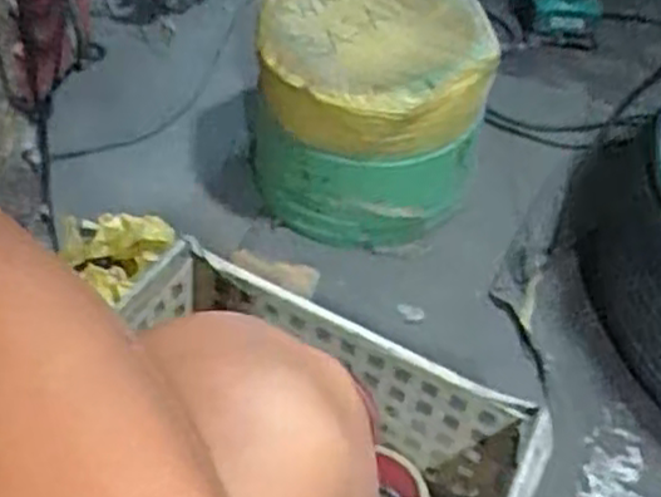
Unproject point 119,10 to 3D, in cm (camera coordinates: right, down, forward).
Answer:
(-33.7, -38.0, 139.7)

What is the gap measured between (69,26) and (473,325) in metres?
0.590

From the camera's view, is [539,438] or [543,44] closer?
[539,438]

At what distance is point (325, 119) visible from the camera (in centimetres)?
86.5

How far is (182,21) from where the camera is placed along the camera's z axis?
139.6 cm

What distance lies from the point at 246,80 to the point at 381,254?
42.0 cm

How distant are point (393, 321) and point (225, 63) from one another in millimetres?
638

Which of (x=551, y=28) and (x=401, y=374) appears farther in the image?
(x=551, y=28)

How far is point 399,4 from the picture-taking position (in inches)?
37.40

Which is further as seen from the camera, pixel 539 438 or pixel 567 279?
pixel 567 279

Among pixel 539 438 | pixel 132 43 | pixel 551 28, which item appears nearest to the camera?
pixel 539 438

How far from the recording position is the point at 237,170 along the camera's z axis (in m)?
1.121

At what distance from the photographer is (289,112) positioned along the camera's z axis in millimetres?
913

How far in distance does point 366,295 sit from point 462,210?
16.3 centimetres

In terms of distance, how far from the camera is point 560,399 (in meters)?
0.835

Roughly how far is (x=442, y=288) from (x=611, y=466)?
240 millimetres

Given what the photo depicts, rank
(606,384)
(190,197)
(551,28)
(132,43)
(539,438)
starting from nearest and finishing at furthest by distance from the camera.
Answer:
(539,438), (606,384), (190,197), (551,28), (132,43)

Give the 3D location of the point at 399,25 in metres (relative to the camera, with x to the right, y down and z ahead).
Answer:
(0.072, -0.232, 0.911)

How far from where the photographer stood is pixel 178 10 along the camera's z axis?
139.4 centimetres

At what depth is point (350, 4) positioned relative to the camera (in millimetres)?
971

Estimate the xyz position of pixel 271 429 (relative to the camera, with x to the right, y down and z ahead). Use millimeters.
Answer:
(-18, 55, 269)

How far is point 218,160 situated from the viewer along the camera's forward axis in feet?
3.781

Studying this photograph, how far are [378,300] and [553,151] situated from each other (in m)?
0.337
